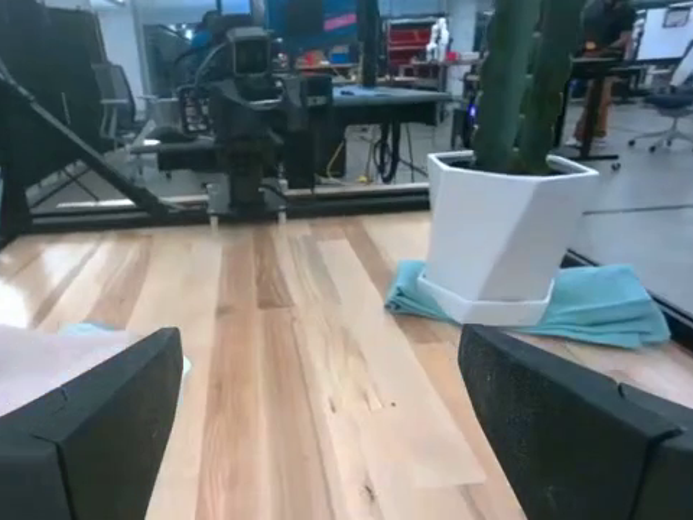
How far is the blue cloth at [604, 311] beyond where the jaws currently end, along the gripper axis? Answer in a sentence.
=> Projected onto the approach axis, the distance from the fingertips to the blue cloth at [604, 311] comes to 0.269 meters.
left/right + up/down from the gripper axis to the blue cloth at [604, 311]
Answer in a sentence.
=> The alignment correction needed for the blue cloth at [604, 311] in gripper coordinates is 0.273 meters right and 0.125 meters down.
